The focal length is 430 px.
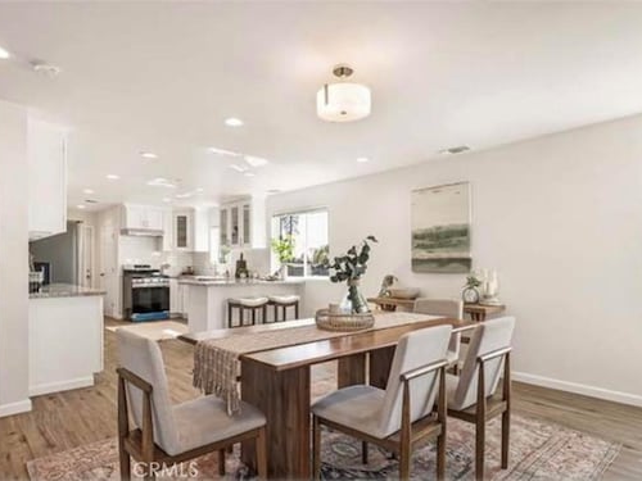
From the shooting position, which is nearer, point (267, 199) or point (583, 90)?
point (583, 90)

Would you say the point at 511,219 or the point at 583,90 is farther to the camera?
the point at 511,219

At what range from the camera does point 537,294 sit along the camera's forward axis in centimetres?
423

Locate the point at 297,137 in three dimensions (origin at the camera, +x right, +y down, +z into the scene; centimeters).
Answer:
(-23, -100, 417)

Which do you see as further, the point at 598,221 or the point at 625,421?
the point at 598,221

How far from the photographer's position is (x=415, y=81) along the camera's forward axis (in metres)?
2.85

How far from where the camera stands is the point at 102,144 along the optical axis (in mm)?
4325

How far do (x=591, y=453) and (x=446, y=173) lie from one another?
10.3ft

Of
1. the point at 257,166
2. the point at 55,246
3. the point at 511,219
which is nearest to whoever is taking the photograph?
the point at 511,219

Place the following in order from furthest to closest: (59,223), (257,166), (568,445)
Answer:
(257,166), (59,223), (568,445)

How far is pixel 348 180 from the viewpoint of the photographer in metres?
6.20

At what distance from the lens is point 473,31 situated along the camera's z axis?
88.1 inches

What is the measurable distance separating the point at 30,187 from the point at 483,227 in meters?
4.34

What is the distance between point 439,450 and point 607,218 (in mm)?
2794

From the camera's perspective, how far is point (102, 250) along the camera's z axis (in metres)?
9.46

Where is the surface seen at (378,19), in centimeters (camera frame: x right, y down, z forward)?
(28, -108, 210)

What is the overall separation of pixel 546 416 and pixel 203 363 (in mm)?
2739

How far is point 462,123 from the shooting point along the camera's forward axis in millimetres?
3756

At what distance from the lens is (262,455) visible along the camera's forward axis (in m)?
1.99

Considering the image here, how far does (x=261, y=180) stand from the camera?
6.25 meters

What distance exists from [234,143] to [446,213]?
8.21 ft

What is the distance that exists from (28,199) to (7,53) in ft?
4.63

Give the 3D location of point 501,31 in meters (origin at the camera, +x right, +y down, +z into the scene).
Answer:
(0.94, -1.09, 2.25)
